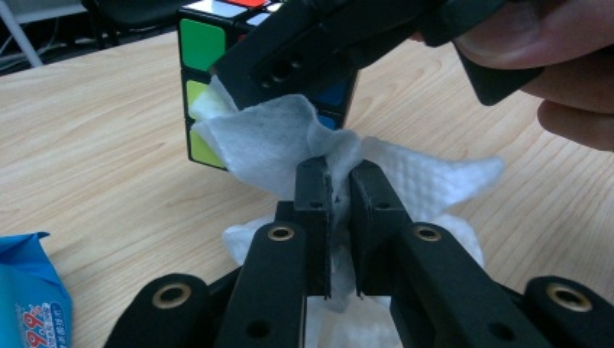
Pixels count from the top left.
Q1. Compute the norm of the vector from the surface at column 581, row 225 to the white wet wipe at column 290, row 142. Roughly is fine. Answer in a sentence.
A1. The distance from the surface at column 581, row 225 to the white wet wipe at column 290, row 142 is 20 cm.

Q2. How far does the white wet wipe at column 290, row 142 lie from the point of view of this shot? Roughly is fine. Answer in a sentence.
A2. Measured from the camera, the white wet wipe at column 290, row 142 is 9 cm away.

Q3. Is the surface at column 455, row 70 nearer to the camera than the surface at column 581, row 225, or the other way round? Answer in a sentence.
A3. Of the surface at column 581, row 225 and the surface at column 455, row 70, the camera is closer to the surface at column 581, row 225.

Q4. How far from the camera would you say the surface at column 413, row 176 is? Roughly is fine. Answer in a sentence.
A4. The photo places the surface at column 413, row 176 at a depth of 11 cm.

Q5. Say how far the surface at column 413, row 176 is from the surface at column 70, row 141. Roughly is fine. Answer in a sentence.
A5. The distance of the surface at column 413, row 176 from the surface at column 70, row 141 is about 25 cm.

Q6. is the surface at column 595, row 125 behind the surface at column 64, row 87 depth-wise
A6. no

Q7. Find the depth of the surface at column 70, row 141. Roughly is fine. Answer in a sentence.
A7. Judging by eye, the surface at column 70, row 141 is 23 cm from the camera.

